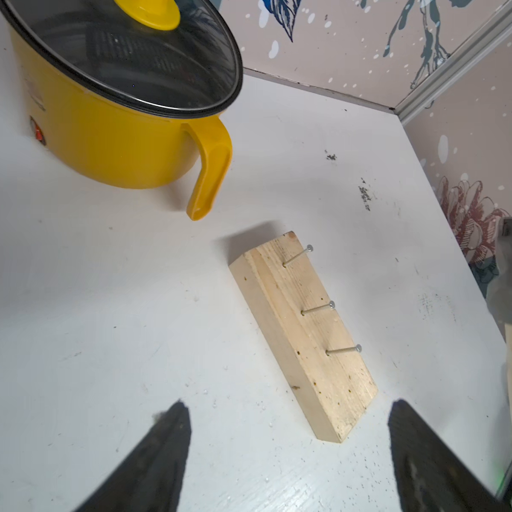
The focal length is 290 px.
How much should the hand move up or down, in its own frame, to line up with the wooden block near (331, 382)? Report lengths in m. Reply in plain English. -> The up/down move of the end effector in its own frame that lines it up with the wooden block near (331, 382) is 0.163m down.
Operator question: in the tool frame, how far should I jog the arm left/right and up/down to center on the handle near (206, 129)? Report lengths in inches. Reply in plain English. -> To center the handle near (206, 129) on the tool axis, the gripper moves 2.5in left and 2.6in up.
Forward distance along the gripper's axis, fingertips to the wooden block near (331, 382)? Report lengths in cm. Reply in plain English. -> Along the gripper's pointing direction, the wooden block near (331, 382) lies ahead of the fingertips by 14.7cm.
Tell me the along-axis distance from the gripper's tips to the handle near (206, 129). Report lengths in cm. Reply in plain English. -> The along-axis distance from the fingertips to the handle near (206, 129) works out to 18.1cm.
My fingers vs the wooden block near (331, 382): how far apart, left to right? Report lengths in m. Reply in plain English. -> The left-right offset of the wooden block near (331, 382) with respect to the end effector is 0.045m right.
